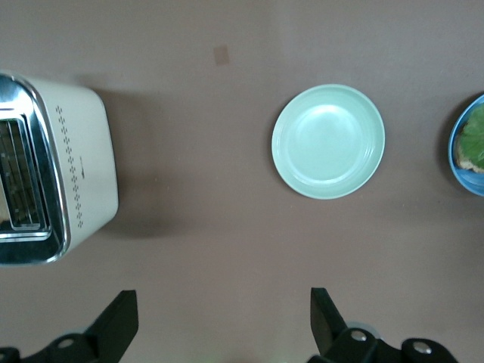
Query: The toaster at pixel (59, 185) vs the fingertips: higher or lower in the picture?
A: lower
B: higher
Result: B: higher
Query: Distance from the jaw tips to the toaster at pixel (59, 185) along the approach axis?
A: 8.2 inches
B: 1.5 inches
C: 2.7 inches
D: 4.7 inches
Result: A: 8.2 inches
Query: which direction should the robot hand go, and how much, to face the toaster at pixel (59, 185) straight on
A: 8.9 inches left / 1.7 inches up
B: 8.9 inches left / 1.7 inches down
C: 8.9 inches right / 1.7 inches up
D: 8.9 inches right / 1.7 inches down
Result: A: 8.9 inches left / 1.7 inches up
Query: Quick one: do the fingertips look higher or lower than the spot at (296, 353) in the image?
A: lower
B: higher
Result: B: higher
